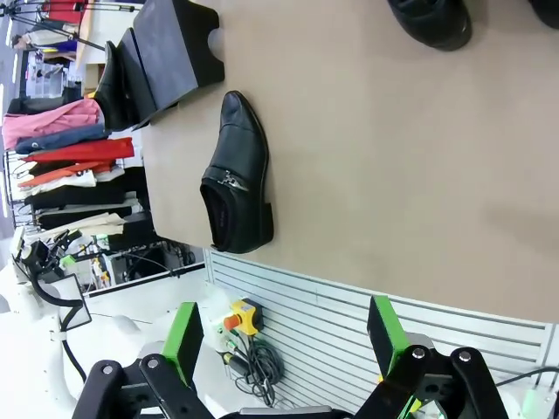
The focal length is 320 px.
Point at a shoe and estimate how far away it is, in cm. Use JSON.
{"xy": [231, 189], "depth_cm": 48.3}
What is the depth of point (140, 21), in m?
0.583
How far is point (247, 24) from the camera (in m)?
0.488
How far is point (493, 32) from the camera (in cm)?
22.7
